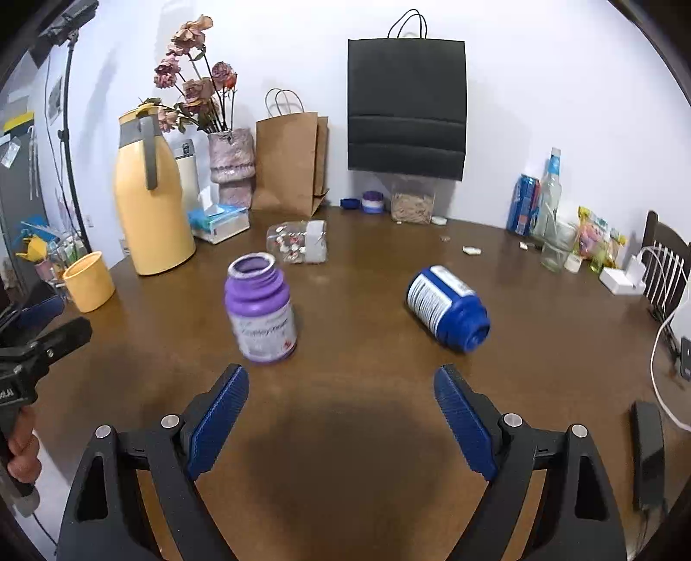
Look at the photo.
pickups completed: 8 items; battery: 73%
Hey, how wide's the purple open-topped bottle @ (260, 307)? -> 58 millimeters
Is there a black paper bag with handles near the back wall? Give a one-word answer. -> Yes
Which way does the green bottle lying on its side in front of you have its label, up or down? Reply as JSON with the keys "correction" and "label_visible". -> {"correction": "The bottle lying on its side is blue, not green.", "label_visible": true}
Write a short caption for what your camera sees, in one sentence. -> A robot gripper reaches over a brown table with bottles, paper bags and a vase of flowers.
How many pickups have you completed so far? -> 8 items
